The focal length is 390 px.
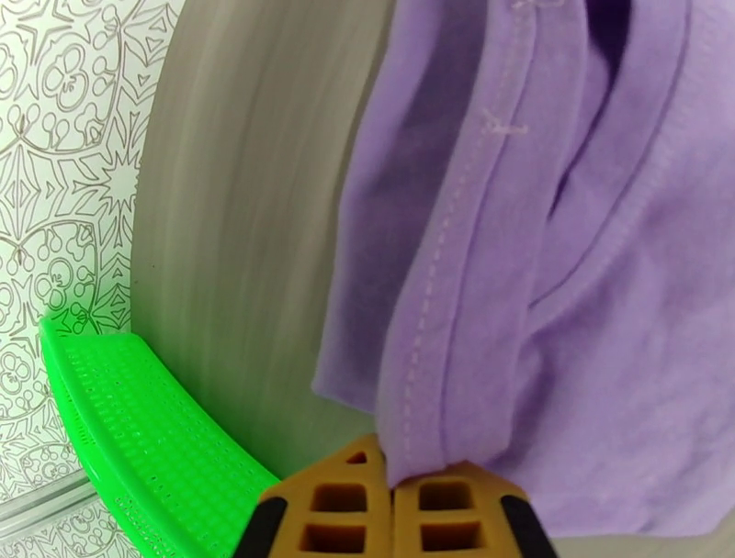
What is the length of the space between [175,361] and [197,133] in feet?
0.51

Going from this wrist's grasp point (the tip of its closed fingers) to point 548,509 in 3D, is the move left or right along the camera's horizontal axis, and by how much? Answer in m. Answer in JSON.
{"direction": "right", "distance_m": 0.066}

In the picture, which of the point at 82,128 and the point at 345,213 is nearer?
the point at 345,213

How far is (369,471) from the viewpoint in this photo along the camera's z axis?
2.81 inches

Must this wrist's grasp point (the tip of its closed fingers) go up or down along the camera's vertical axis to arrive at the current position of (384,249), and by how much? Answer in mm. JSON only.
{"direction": "up", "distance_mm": 57}

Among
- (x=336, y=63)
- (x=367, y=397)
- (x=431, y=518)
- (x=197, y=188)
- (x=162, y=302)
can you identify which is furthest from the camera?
(x=162, y=302)

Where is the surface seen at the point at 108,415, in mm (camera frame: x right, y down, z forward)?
(-164, 87, 175)

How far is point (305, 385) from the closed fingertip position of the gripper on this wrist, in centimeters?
10.0

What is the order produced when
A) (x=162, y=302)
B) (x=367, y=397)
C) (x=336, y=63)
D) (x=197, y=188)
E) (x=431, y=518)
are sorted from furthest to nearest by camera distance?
(x=162, y=302) > (x=197, y=188) > (x=367, y=397) > (x=336, y=63) > (x=431, y=518)

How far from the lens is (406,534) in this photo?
5.1 cm

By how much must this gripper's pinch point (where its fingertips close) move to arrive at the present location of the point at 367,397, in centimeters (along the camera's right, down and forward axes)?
(-0.7, 0.7, 7.4)

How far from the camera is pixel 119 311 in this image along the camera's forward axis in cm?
29.8

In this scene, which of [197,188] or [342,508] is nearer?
[342,508]

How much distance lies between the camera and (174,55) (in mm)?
193

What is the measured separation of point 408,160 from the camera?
0.14m

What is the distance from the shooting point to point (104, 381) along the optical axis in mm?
198

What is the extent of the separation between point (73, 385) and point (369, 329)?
0.653ft

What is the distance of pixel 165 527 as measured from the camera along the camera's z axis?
12.8cm

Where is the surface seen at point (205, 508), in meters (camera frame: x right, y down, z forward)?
(-0.090, 0.123, 0.154)

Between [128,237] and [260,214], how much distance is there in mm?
187

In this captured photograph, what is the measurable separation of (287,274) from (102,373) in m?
0.17

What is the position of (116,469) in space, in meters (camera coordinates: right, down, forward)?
(-0.139, 0.104, 0.143)

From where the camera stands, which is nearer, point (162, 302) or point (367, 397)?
point (367, 397)

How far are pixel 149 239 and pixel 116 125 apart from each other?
0.10 metres

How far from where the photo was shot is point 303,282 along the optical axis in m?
0.17

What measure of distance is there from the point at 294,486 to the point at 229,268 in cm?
14.9

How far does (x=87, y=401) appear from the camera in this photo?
172 millimetres
